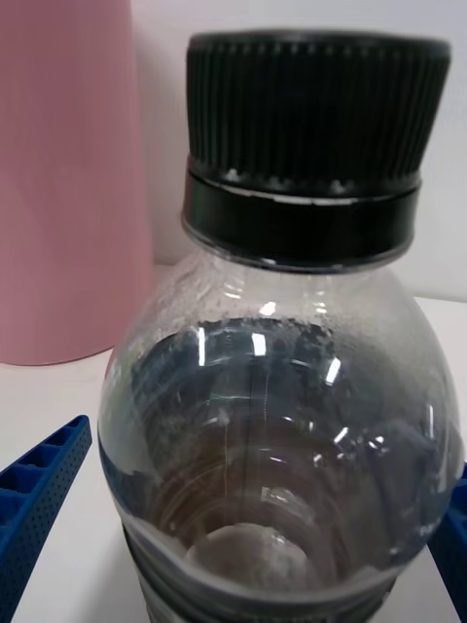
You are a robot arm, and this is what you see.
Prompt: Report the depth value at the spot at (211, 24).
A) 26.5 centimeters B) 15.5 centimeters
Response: A

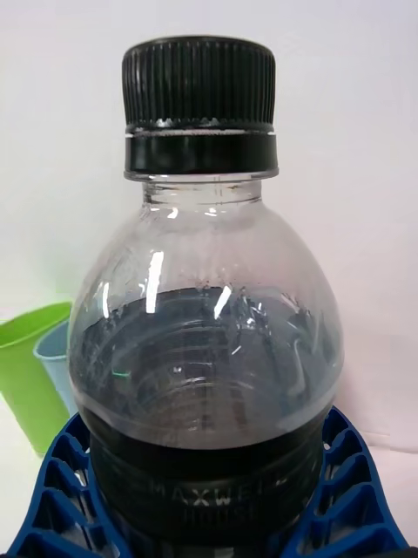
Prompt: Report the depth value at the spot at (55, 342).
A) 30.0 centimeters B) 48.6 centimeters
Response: B

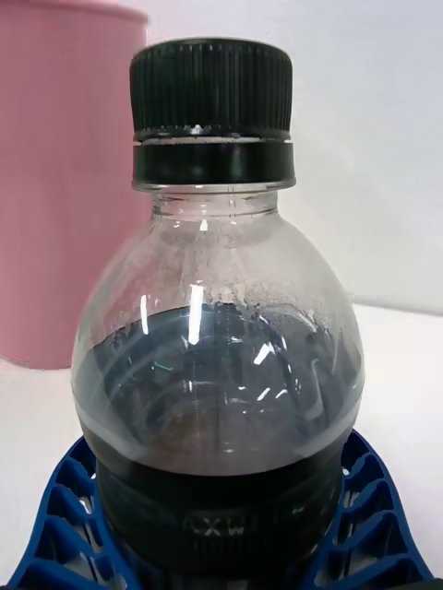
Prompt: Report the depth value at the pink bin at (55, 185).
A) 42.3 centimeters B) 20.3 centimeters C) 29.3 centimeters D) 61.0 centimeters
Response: B

